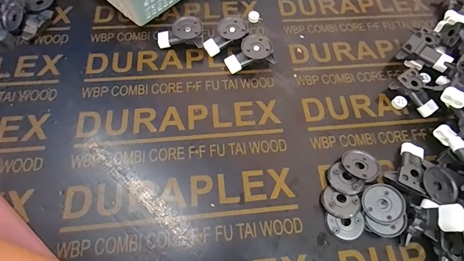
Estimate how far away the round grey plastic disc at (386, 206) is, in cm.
30.7
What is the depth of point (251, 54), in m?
0.374
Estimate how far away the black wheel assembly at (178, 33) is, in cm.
39.9
